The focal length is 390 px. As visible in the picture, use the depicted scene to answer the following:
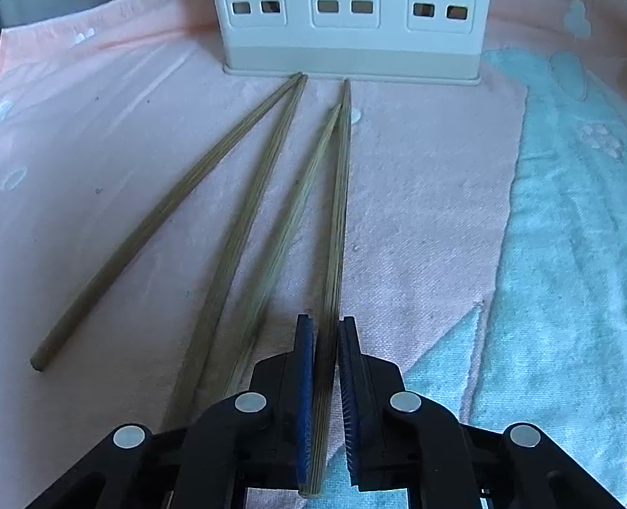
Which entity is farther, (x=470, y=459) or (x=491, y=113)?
(x=491, y=113)

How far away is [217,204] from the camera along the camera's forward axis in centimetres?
18.0

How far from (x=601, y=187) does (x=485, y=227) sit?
0.09m

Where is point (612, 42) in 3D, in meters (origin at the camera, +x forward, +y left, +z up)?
(0.267, -0.308, 0.212)

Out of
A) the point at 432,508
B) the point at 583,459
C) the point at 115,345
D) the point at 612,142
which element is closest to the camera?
the point at 432,508

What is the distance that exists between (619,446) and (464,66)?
241 millimetres

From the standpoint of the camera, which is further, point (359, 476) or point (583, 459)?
point (583, 459)

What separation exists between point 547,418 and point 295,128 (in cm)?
18.8

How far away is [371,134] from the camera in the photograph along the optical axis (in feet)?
0.68

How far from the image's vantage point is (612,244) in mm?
146

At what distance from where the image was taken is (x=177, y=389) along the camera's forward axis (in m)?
0.12

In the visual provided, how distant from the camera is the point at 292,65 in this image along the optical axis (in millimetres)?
250

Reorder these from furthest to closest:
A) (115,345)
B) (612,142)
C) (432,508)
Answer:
(612,142), (115,345), (432,508)

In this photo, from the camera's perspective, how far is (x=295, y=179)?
0.19 meters

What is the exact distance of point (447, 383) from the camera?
121 millimetres

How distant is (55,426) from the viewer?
115 millimetres

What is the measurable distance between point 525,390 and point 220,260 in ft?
0.42

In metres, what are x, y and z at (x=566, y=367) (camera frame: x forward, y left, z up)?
(0.116, -0.091, -0.043)

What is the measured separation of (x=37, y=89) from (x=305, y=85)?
11.57 inches

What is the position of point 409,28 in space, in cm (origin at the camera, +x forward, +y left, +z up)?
(21.3, -6.1, 14.3)

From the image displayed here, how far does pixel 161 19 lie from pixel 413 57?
0.859 feet

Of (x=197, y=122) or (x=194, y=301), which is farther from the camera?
(x=197, y=122)

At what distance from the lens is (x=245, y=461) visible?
0.07 meters
